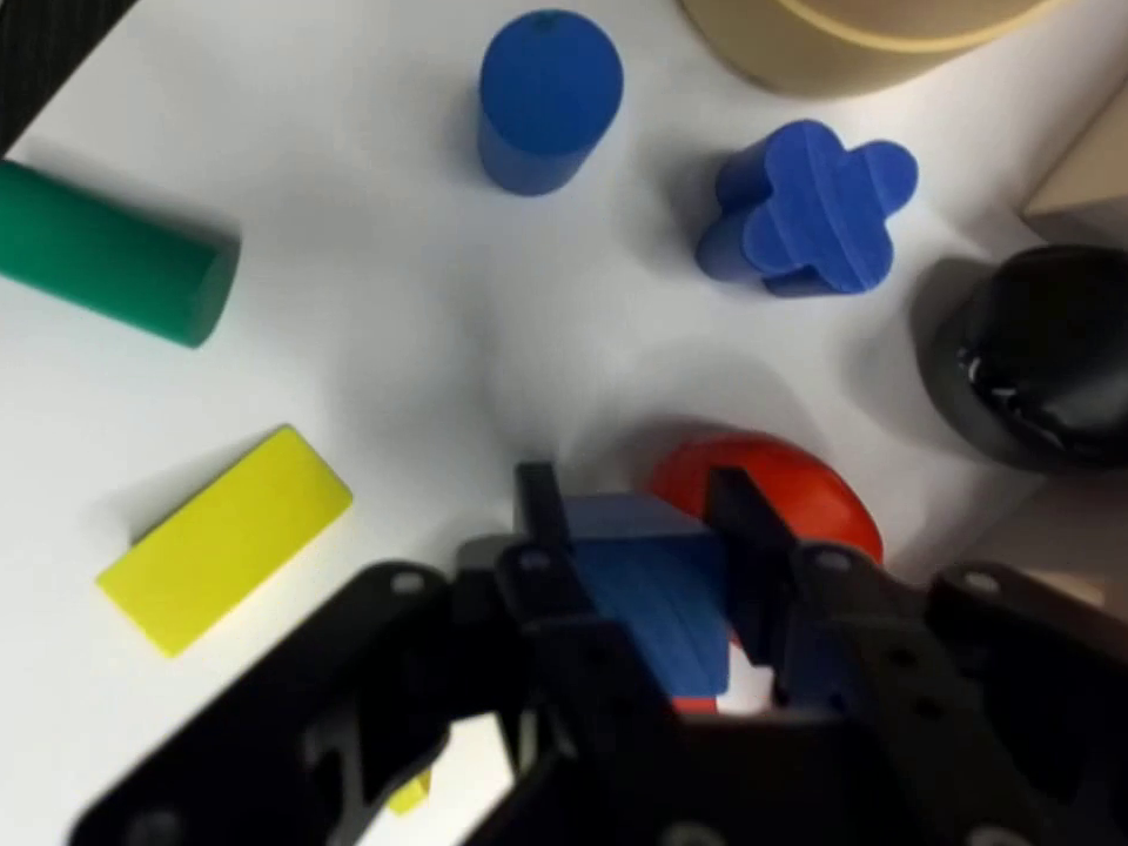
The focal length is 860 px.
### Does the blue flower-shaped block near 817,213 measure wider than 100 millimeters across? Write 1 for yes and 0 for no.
0

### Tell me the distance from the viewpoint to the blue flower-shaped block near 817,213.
19.9 centimeters

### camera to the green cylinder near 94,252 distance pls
21.8 centimeters

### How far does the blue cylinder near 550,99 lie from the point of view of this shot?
17.4 centimeters

